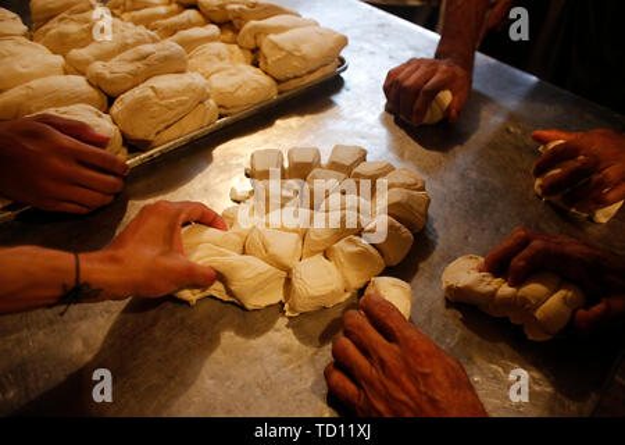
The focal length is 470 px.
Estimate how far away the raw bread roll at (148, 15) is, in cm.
73.2
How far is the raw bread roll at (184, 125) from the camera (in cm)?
58.2
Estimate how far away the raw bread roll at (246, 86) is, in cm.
61.5
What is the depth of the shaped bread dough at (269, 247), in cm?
45.7
